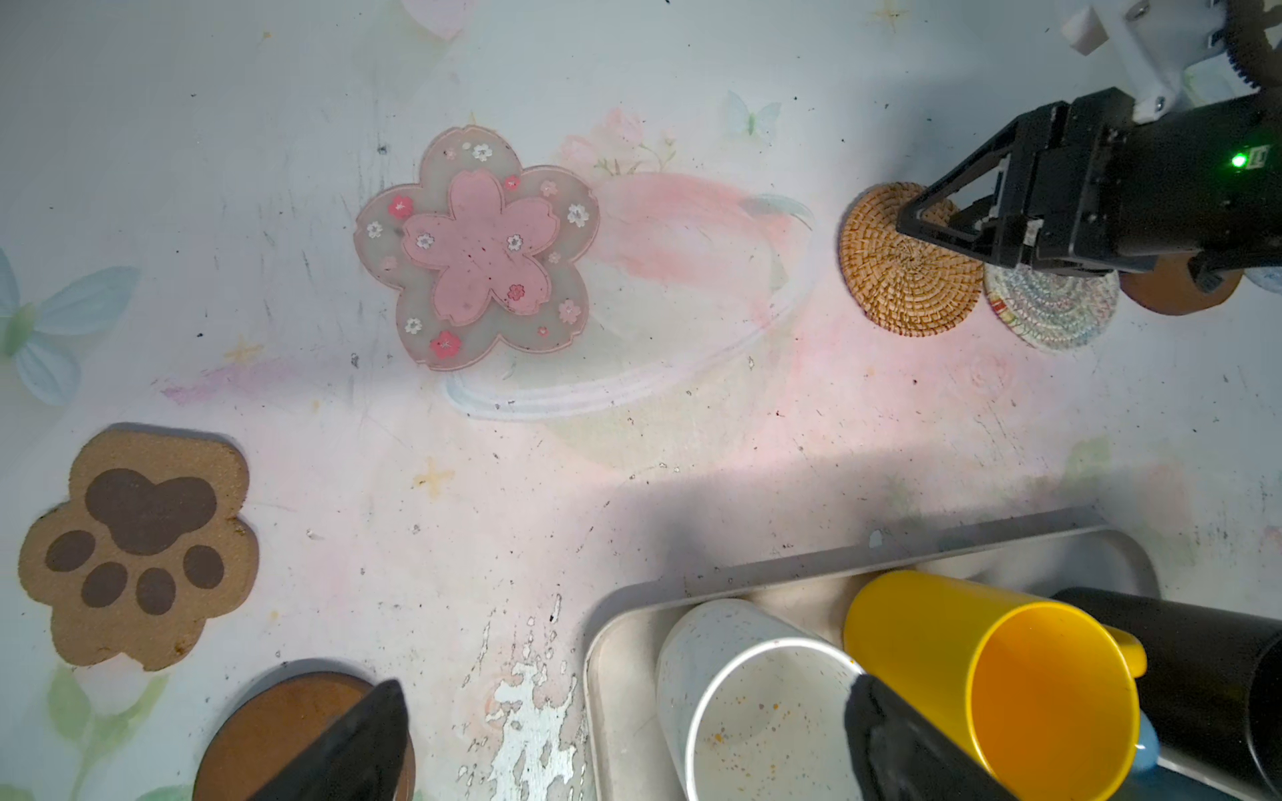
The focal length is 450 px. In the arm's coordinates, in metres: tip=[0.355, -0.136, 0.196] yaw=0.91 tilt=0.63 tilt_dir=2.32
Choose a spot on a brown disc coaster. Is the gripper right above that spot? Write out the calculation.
Brown disc coaster: pixel (278, 729)
Spot straight below the gripper: (593, 560)
Error right in the picture ≈ -0.173 m
Error up in the picture ≈ -0.082 m
Picture right, in the arm's axes = (cos(yaw), sin(yaw)) = (cos(0.91), sin(0.91)) = (0.614, 0.790)
Picture up, in the arm's axes = (-sin(yaw), cos(yaw)) = (-0.790, 0.614)
Move = error right · picture right + error up · picture up = -0.173 · (0.614, 0.790) + (-0.082) · (-0.790, 0.614) = (-0.041, -0.187) m
New position = tip + move = (0.355, -0.136) + (-0.041, -0.187) = (0.314, -0.323) m
Length of the move = √((-0.041)² + (-0.187)²) = 0.191 m
Lined up (within 0.02 m)? 0.191 ≥ 0.02, so no
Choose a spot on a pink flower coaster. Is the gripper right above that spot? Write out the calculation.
Pink flower coaster: pixel (479, 248)
Spot straight below the gripper: (593, 560)
Error right in the picture ≈ -0.077 m
Error up in the picture ≈ 0.185 m
Picture right, in the arm's axes = (cos(yaw), sin(yaw)) = (cos(0.91), sin(0.91)) = (0.614, 0.790)
Picture up, in the arm's axes = (-sin(yaw), cos(yaw)) = (-0.790, 0.614)
Move = error right · picture right + error up · picture up = -0.077 · (0.614, 0.790) + 0.185 · (-0.790, 0.614) = (-0.193, 0.053) m
New position = tip + move = (0.355, -0.136) + (-0.193, 0.053) = (0.162, -0.083) m
Length of the move = √((-0.193)² + 0.053²) = 0.200 m
Lined up (within 0.02 m)? 0.200 ≥ 0.02, so no
